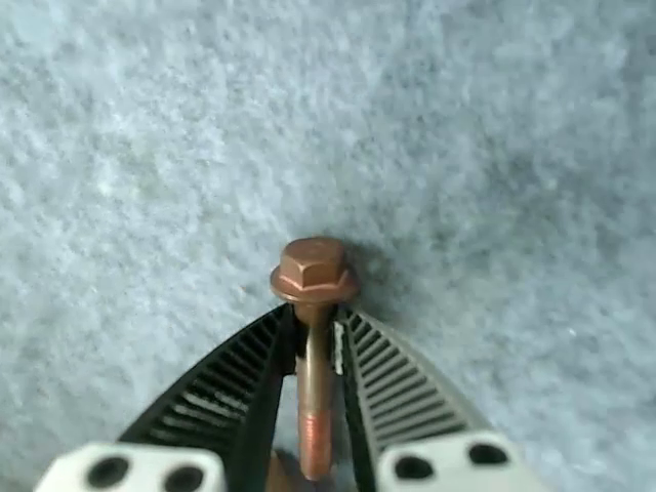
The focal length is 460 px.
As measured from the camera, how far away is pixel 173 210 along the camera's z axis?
4.59 inches

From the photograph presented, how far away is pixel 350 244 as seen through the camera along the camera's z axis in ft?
0.38

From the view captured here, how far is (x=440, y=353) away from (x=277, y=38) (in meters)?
0.09

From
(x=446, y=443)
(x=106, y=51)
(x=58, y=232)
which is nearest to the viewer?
(x=446, y=443)

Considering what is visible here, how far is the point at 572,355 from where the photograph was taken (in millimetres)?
119

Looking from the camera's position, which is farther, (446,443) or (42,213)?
(42,213)

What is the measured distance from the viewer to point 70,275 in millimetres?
128

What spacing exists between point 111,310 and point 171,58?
7.1cm

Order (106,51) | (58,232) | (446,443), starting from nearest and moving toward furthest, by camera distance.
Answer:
1. (446,443)
2. (106,51)
3. (58,232)

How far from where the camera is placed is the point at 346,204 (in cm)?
11.0

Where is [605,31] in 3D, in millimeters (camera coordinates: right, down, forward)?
(54, -42, 90)

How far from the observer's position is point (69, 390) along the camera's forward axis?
0.478ft

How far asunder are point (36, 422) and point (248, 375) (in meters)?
0.10

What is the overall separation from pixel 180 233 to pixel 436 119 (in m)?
0.07

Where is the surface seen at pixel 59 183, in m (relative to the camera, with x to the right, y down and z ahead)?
(-0.068, -0.016, 0.118)

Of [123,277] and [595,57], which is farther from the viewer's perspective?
[123,277]

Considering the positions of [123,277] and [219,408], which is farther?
[123,277]

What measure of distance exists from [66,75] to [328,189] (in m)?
0.07

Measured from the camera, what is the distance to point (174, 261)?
0.12m

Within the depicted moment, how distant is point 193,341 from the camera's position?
13.2 centimetres

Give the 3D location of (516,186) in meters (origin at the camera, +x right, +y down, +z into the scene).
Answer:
(0.042, -0.013, 0.104)

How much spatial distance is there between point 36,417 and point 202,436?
0.10 meters

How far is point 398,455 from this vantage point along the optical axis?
7.4 centimetres
